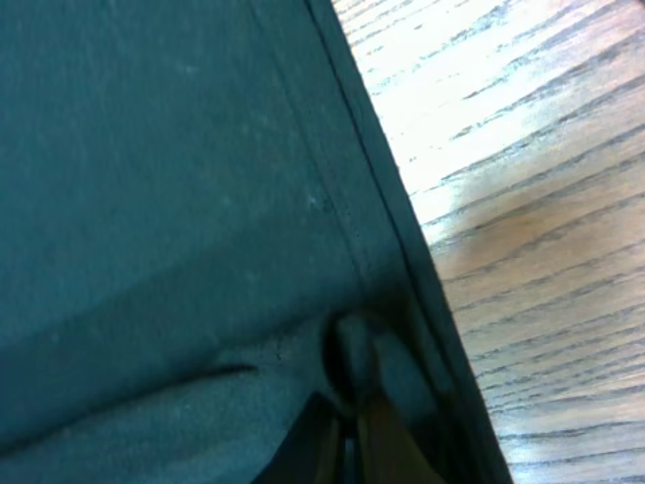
Estimate depth: the point at <34, 339>. Report lengths in cm.
21
Is it the case that the point at <135, 190> is closer to the camera than the point at <503, 379>? Reply YES or NO.
NO.
If I'm looking through this camera, how far away is the point at <583, 132>? Report lengths in cm.
12
What's the depth to the point at <6, 104>? Report lengths in cm.
19
depth from camera for the point at <387, 200>
Report lengths in cm.
15
